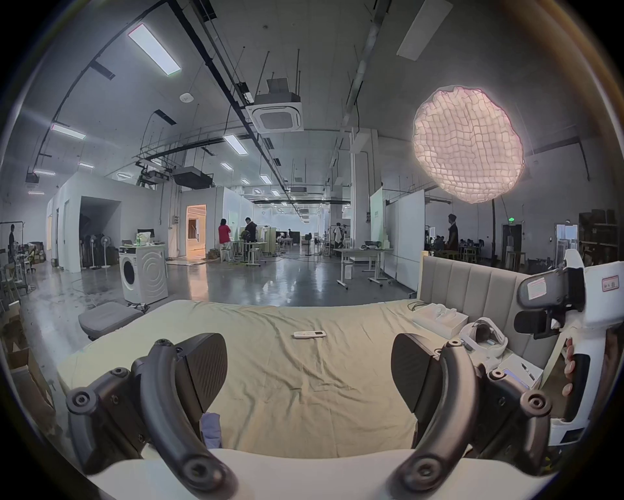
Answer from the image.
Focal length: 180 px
Question: As seen in the photo, which lies farther from the camera: point (316, 129) or point (327, 329)? Answer in a sentence.
Answer: That's point (316, 129).

Question: Under 1000 centimetres from the camera, point (376, 145)?
Answer: Yes

Question: I'm trying to figure out how much farther back point (303, 157) is than point (306, 115). Any idea, in centimetres? Tell me briefly.
Answer: 218 centimetres.

